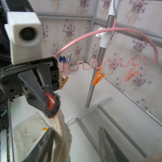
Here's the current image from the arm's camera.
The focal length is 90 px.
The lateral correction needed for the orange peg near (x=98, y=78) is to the right.
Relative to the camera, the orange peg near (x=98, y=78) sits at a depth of 36.5 centimeters.
